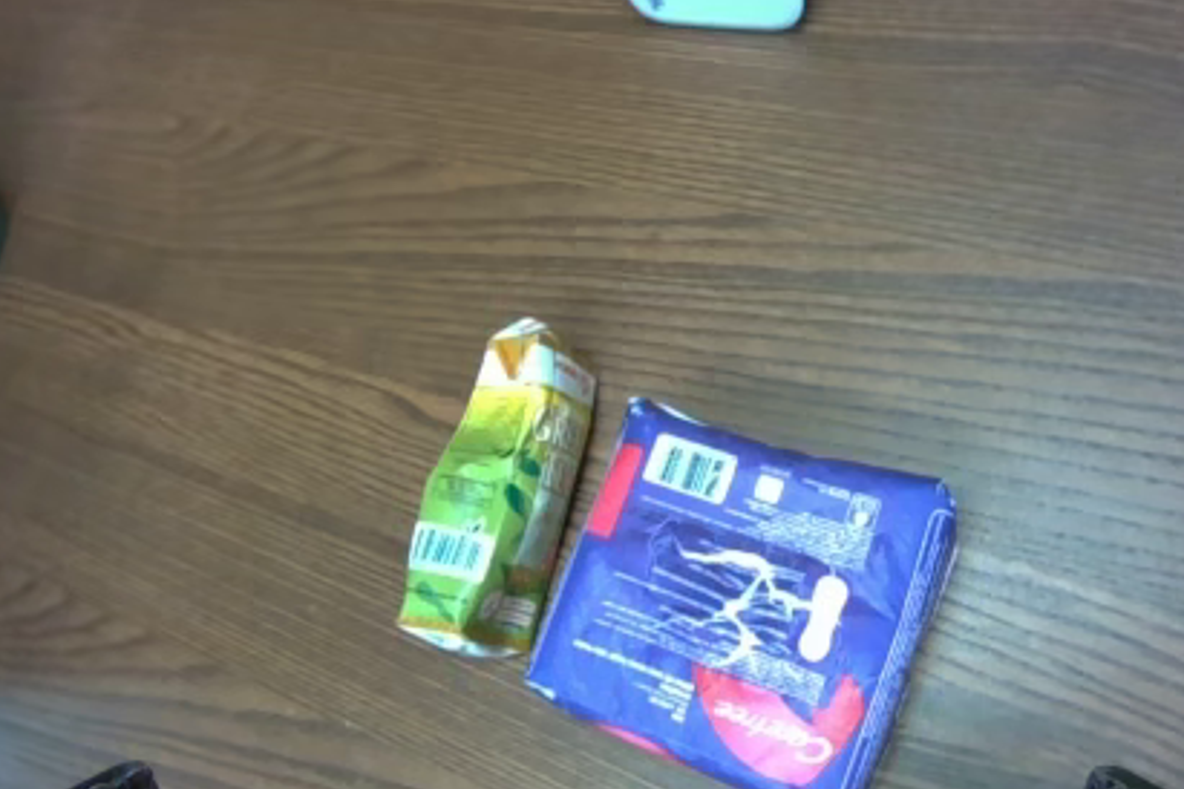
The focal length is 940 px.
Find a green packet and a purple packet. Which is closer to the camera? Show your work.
Green packet: at (496, 490), depth ~ 38.0 cm
Purple packet: at (767, 554), depth ~ 32.9 cm
Comparison: 32.9 < 38.0
Answer: purple packet
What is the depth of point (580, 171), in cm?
46.1
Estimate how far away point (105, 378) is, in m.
0.539
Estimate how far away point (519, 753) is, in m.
0.408
